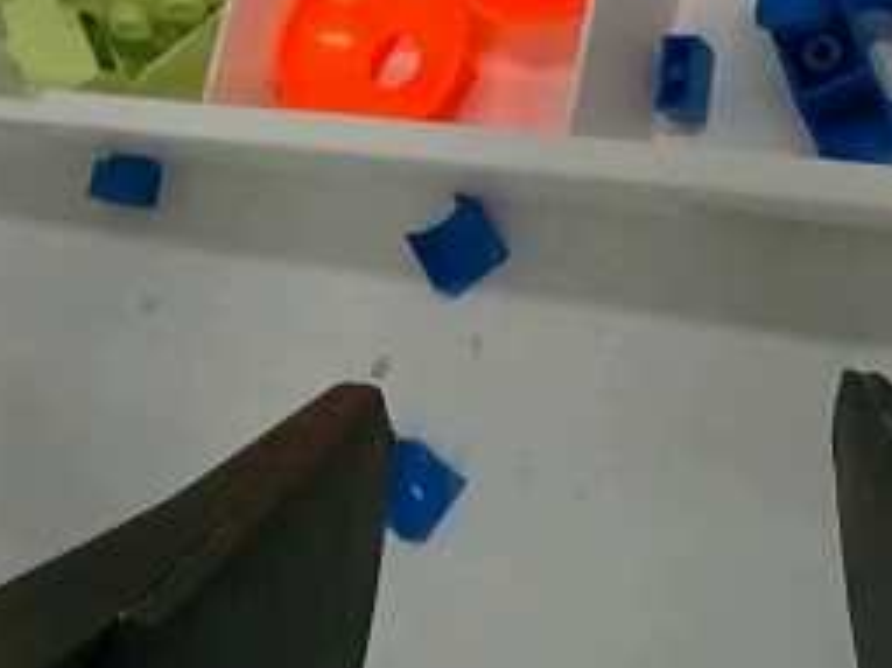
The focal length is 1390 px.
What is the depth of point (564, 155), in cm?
22.9
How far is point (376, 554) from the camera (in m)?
0.141
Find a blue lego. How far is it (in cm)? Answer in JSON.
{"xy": [459, 253], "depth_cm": 30.0}
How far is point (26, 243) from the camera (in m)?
0.358
